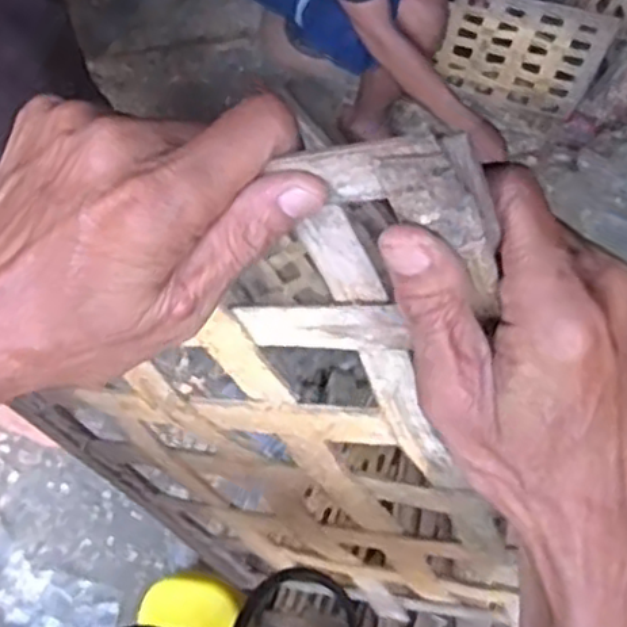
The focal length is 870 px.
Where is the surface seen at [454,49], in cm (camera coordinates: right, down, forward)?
(29.9, -56.2, 180.2)

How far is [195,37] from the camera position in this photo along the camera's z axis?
2.109 metres

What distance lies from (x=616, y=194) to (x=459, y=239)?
143.7cm

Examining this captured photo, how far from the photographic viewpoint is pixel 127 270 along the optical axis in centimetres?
27.2

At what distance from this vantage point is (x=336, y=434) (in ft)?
1.457

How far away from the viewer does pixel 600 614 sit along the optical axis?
32.9 centimetres

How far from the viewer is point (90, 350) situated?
29.2 centimetres

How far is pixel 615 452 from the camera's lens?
310mm

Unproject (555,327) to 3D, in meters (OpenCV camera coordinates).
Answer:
(0.075, 0.003, 0.277)

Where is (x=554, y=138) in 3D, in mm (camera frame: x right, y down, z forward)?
(509, -373, 1828)

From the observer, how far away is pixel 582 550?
0.317 meters

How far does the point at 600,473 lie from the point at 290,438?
197 millimetres

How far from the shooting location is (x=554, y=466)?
0.995 ft

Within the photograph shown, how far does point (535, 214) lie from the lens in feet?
0.922
